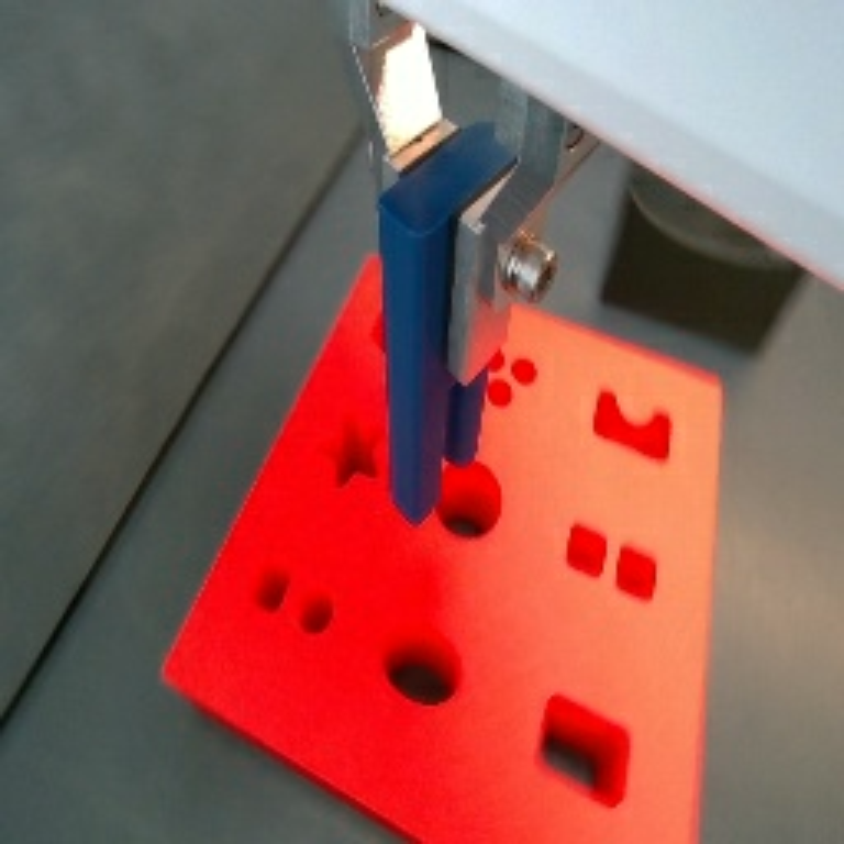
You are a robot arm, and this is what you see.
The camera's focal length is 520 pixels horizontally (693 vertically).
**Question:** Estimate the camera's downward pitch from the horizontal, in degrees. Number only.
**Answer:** 55

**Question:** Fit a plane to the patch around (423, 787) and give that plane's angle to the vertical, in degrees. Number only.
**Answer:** 90

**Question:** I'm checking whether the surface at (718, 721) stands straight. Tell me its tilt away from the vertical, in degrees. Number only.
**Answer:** 90

